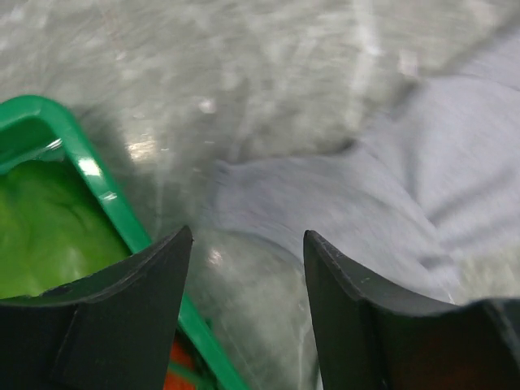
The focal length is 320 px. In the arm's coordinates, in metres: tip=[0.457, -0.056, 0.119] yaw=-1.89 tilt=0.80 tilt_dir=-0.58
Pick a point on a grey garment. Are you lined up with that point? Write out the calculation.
Grey garment: at (421, 197)
Going straight down, the gripper lands at: (219, 204)
Gap right in the image ≈ 0.187 m
Gap up in the image ≈ 0.001 m
Image right, in the arm's axes = (cos(yaw), sin(yaw)) = (cos(-1.89), sin(-1.89)) = (-0.314, -0.949)
Image up, in the arm's axes = (-sin(yaw), cos(yaw)) = (0.949, -0.314)
Move = gap right × image right + gap up × image up = 0.187 × (-0.314, -0.949) + 0.001 × (0.949, -0.314) = (-0.058, -0.178) m
Goal = tip + move = (0.457, -0.056) + (-0.058, -0.178) = (0.399, -0.234) m
Length of the move = √((-0.058)² + (-0.178)²) = 0.187 m
Lined up (within 0.02 m)? 0.187 ≥ 0.02, so no
